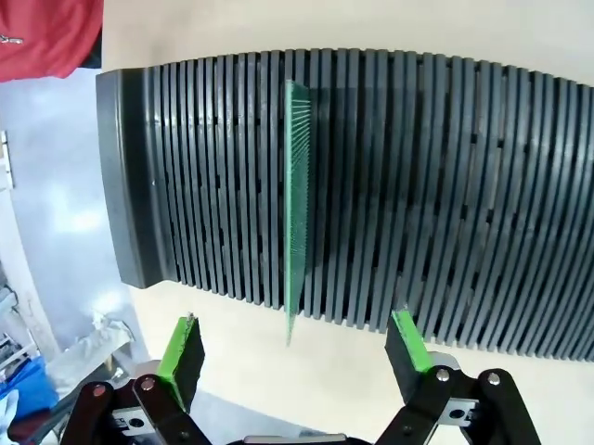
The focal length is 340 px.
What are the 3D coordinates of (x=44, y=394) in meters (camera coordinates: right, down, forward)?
(-1.453, 0.962, 1.366)

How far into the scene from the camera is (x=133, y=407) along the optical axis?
3.28 inches

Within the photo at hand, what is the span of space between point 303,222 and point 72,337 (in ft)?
10.297

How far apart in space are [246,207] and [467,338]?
176mm

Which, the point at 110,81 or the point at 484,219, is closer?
the point at 484,219

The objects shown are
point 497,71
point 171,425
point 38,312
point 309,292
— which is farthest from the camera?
point 38,312

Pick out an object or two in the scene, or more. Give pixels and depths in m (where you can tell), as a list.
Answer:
- rack [418,185]: 0.180 m
- PCB [297,205]

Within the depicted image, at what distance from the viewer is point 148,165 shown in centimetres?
24.1

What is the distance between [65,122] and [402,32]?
205.2 centimetres

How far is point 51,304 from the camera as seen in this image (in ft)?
7.840

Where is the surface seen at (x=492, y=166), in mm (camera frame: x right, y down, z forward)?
(106, -33, 160)

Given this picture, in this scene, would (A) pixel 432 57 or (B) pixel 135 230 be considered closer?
(A) pixel 432 57

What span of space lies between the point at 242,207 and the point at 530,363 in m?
0.241

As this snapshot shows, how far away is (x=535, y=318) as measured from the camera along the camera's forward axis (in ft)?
0.572

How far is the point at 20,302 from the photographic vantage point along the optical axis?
2769mm

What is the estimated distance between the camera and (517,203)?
6.42 inches

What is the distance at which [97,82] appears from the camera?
206mm

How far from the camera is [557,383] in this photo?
0.188 meters
